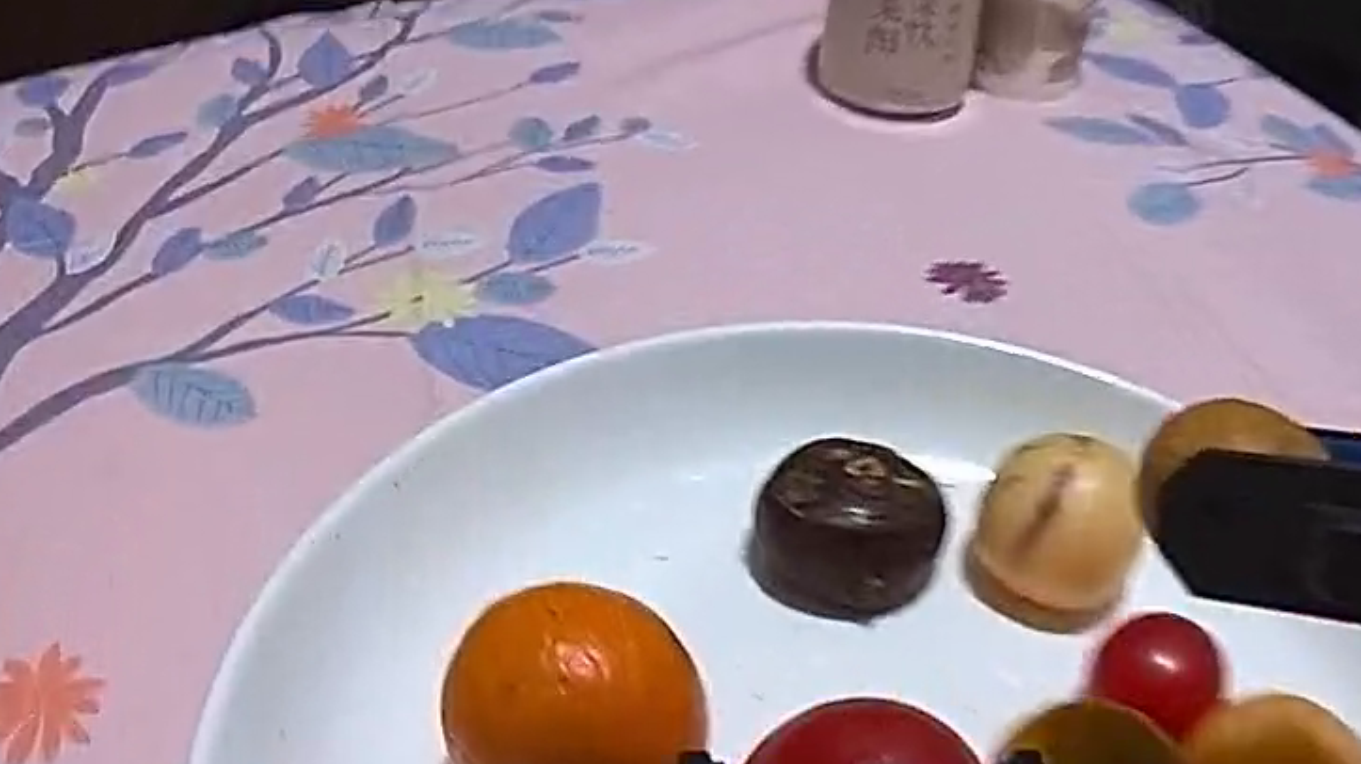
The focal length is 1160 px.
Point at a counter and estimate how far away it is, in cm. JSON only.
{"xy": [682, 245], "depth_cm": 37.3}
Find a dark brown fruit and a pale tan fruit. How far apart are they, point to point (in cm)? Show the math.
Dark brown fruit: pixel (846, 525), depth ≈ 24.3 cm
Pale tan fruit: pixel (1055, 531), depth ≈ 24.4 cm
Difference in the image plane ≈ 4.4 cm
Depth difference = 24.4 - 24.3 = 0.1 cm
Total distance = √(difference in the image plane² + depth difference²) = √(4.4² + 0.1²) = 4.4 cm
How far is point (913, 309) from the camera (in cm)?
36.3
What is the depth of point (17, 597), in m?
0.225
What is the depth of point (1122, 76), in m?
0.536
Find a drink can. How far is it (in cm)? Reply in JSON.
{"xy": [902, 0], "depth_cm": 43.3}
